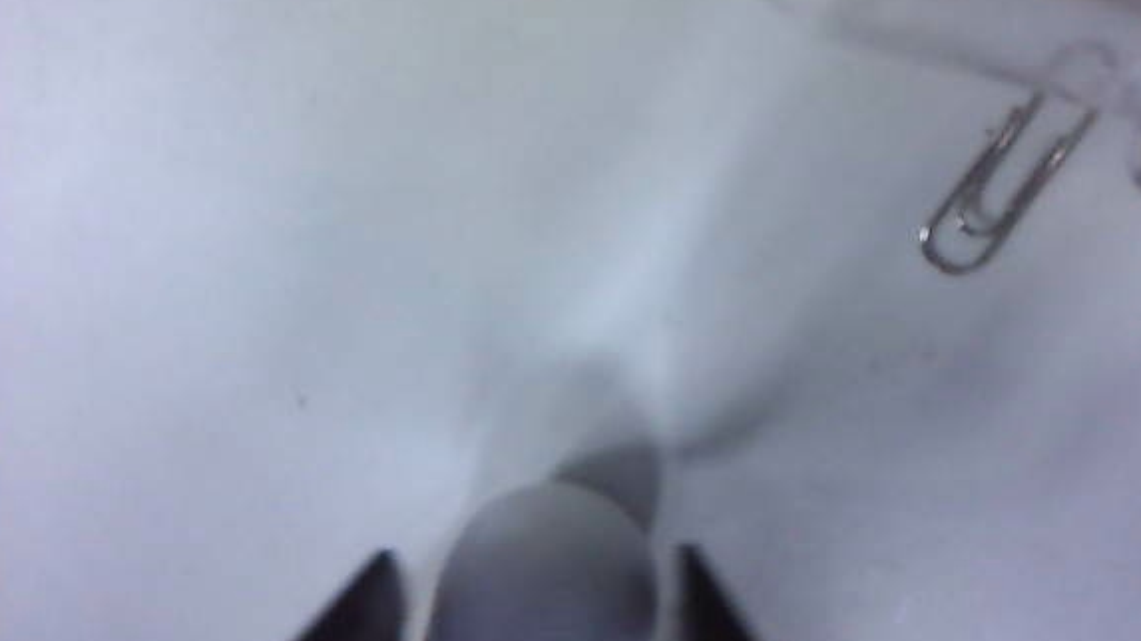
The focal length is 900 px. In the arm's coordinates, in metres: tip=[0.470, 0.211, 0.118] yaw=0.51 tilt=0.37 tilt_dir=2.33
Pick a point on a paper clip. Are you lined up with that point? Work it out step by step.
Paper clip: at (1004, 192)
Spot straight below the gripper: (546, 558)
Error right in the picture ≈ 0.051 m
Error up in the picture ≈ 0.037 m
Picture right, in the arm's axes = (cos(yaw), sin(yaw)) = (cos(0.51), sin(0.51)) = (0.873, 0.488)
Picture up, in the arm's axes = (-sin(yaw), cos(yaw)) = (-0.488, 0.873)
Move = error right × picture right + error up × picture up = 0.051 × (0.873, 0.488) + 0.037 × (-0.488, 0.873) = (0.026, 0.057) m
Goal = tip + move = (0.470, 0.211) + (0.026, 0.057) = (0.496, 0.268) m
Distance to move = √(0.026² + 0.057²) = 0.063 m
Lined up (within 0.02 m)? 0.063 ≥ 0.02, so no
